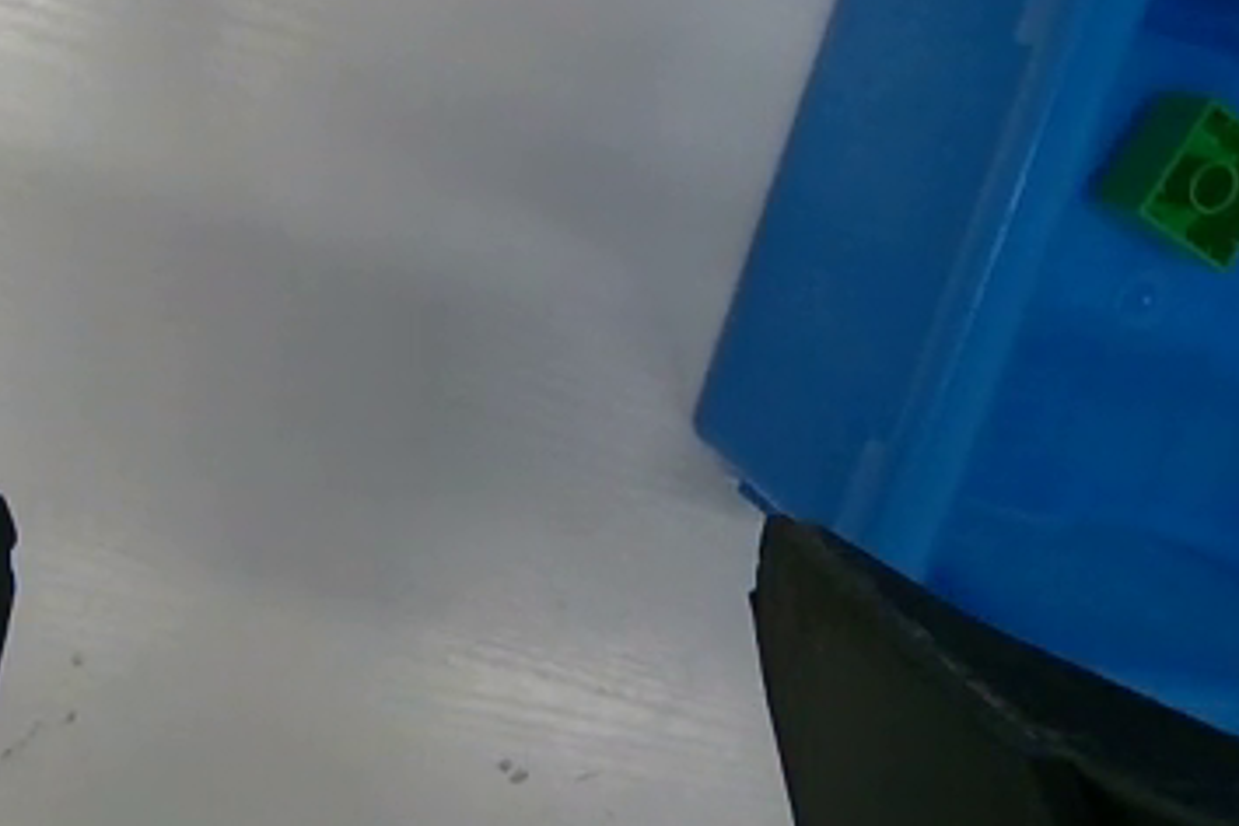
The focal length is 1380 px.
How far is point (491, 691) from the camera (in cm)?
35.8
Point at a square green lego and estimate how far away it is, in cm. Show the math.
Location: (1195, 176)
Edges: (1158, 231), (1235, 114)
Apparent size = √((1235 − 1158)² + (231 − 114)²) = 140 px
Physical size ≈ 3.2 cm
Distance from the camera = focal length × physical size ÷ apparent size = 1380 × 3.2 ÷ 140 = 31.5 cm
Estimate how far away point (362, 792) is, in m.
0.359
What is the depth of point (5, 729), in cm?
33.6
